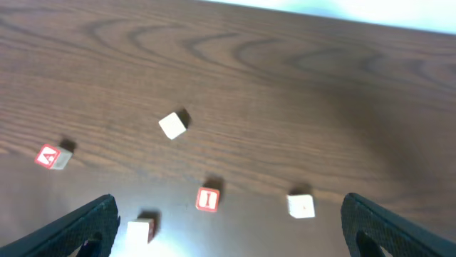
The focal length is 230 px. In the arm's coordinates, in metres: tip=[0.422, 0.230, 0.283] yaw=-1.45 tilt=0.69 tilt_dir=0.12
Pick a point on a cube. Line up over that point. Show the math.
Cube: pixel (301, 209)
Going straight down, the gripper lands at: (226, 194)
Gap right in the picture ~ 0.112 m
Gap up in the picture ~ -0.021 m
Picture right, in the arm's axes = (cos(yaw), sin(yaw)) = (cos(-1.45), sin(-1.45)) = (0.121, -0.993)
Picture up, in the arm's axes = (-sin(yaw), cos(yaw)) = (0.993, 0.121)
Move = gap right * picture right + gap up * picture up = 0.112 * (0.121, -0.993) + (-0.021) * (0.993, 0.121) = (-0.007, -0.114) m
Goal = tip + move = (0.422, 0.230) + (-0.007, -0.114) = (0.415, 0.116) m
Distance to move = sqrt((-0.007)**2 + (-0.114)**2) = 0.114 m
Lined up before the move (within 0.02 m)? 0.114 >= 0.02, so no
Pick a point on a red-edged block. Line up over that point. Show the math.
Red-edged block: pixel (208, 197)
Going straight down, the gripper lands at: (226, 194)
Gap right in the picture ~ -0.028 m
Gap up in the picture ~ -0.004 m
Picture right, in the arm's axes = (cos(yaw), sin(yaw)) = (cos(-1.45), sin(-1.45)) = (0.121, -0.993)
Picture up, in the arm's axes = (-sin(yaw), cos(yaw)) = (0.993, 0.121)
Move = gap right * picture right + gap up * picture up = -0.028 * (0.121, -0.993) + (-0.004) * (0.993, 0.121) = (-0.007, 0.027) m
Goal = tip + move = (0.422, 0.230) + (-0.007, 0.027) = (0.415, 0.257) m
Distance to move = sqrt((-0.007)**2 + 0.027**2) = 0.028 m
Lined up before the move (within 0.02 m)? 0.028 >= 0.02, so no
